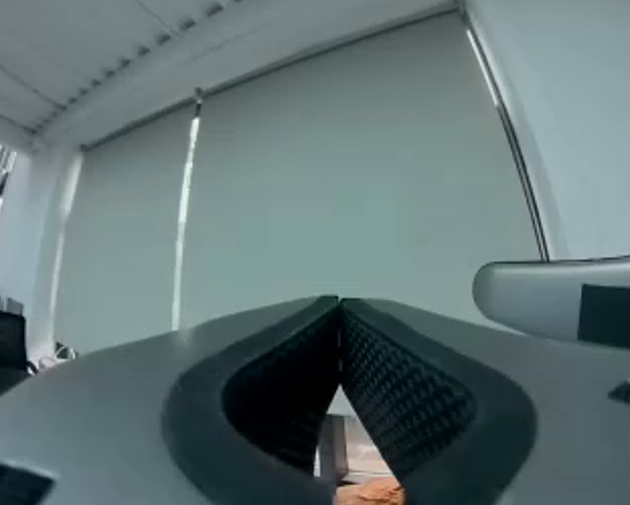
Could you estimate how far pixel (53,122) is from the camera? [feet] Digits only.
8.0

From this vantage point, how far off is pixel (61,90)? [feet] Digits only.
6.8

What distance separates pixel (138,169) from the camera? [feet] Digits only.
6.7

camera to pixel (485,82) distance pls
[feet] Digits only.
3.5

